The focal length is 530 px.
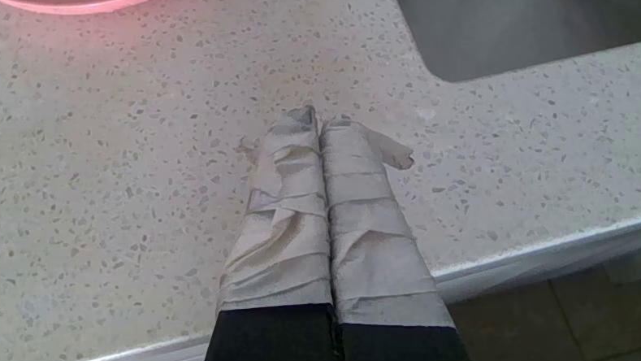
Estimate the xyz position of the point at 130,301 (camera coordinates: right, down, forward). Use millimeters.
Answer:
(-91, 58, 246)

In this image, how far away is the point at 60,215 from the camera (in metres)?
0.257

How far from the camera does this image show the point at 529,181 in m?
0.299

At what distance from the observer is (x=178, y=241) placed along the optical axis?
26.0cm

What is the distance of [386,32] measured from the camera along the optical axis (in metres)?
0.326

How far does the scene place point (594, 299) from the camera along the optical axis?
3.805ft

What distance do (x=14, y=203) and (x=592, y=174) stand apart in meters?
0.309

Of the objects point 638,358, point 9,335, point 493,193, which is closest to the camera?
point 9,335

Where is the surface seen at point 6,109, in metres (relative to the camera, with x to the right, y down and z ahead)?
(-0.174, -0.039, 0.274)

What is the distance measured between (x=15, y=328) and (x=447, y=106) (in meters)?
0.253

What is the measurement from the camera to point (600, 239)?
0.986ft

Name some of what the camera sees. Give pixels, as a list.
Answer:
- sink [553,7]

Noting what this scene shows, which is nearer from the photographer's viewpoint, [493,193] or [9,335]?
[9,335]

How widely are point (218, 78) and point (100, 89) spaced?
2.64 inches

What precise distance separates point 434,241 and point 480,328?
35.42 inches

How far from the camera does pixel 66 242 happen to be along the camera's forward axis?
0.828ft

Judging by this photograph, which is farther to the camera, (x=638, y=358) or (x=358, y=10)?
(x=638, y=358)

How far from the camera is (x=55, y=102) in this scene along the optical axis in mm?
279
